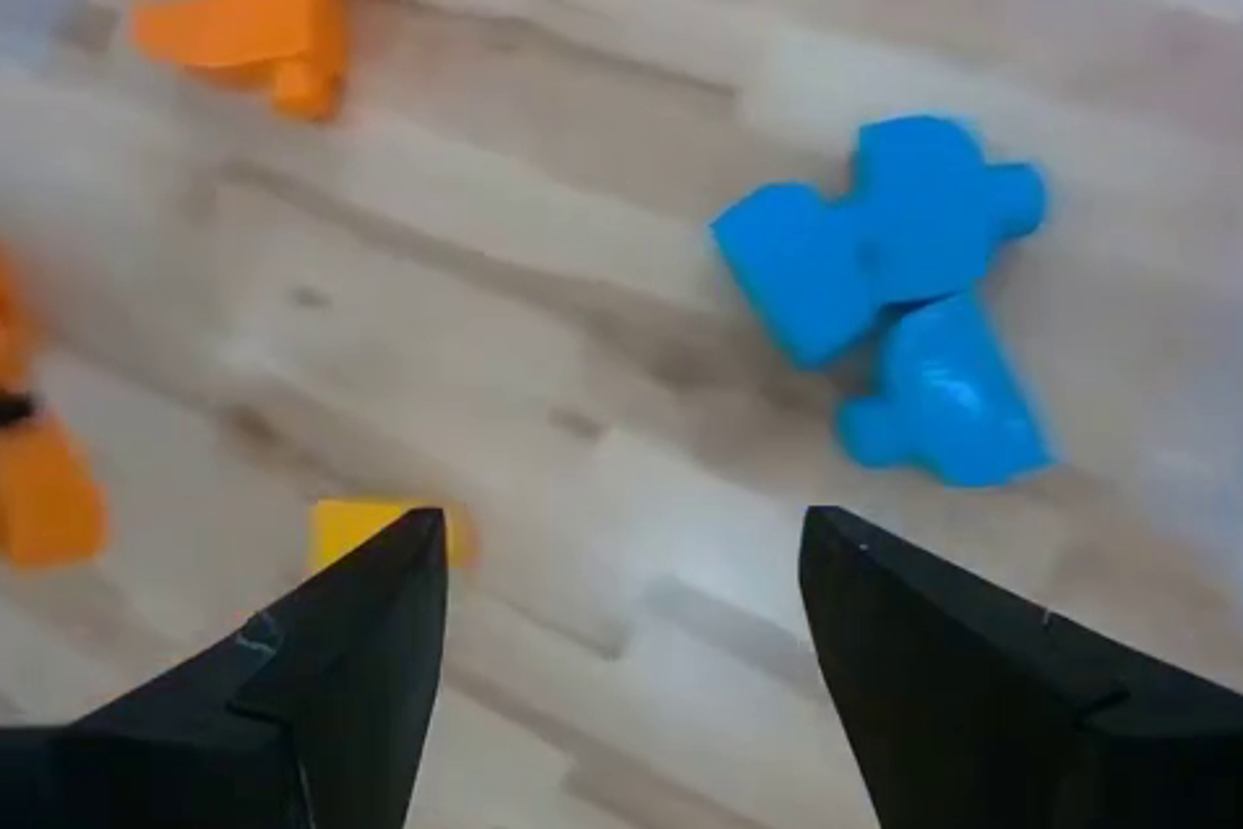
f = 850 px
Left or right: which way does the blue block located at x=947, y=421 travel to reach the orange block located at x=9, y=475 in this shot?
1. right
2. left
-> 2
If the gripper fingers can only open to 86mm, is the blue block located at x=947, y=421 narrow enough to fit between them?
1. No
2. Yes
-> 2
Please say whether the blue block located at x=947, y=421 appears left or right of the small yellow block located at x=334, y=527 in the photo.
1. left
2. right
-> 2
